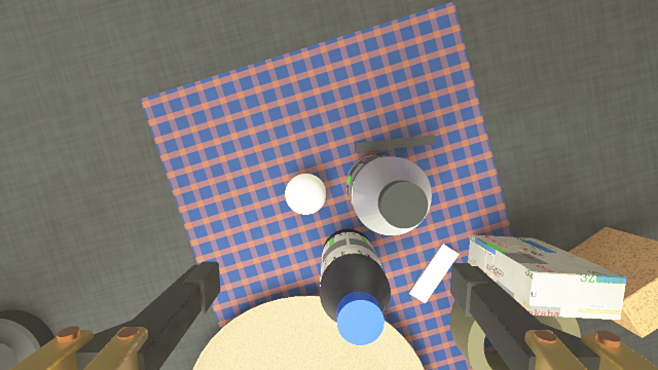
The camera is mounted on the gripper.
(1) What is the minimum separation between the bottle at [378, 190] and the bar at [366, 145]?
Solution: 0.5 cm
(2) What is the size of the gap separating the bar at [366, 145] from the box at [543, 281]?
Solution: 10.3 cm
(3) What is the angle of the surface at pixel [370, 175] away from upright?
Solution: 31°
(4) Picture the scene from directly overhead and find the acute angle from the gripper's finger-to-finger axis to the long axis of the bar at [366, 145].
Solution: 6°
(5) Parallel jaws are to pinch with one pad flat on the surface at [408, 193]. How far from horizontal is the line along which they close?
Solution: 90°
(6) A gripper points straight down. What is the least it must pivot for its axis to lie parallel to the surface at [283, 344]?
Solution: 90°
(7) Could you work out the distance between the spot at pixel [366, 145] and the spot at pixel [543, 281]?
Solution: 18.7 cm
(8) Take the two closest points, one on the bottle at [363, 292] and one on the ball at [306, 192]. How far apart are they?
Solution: 3.2 cm
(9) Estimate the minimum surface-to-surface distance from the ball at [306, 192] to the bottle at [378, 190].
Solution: 2.1 cm
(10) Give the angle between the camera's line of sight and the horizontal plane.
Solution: 84°
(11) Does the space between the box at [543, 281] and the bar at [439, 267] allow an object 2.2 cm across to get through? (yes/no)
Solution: no
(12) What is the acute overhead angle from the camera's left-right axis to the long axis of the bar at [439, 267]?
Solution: 57°
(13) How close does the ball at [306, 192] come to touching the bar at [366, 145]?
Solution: 4.5 cm
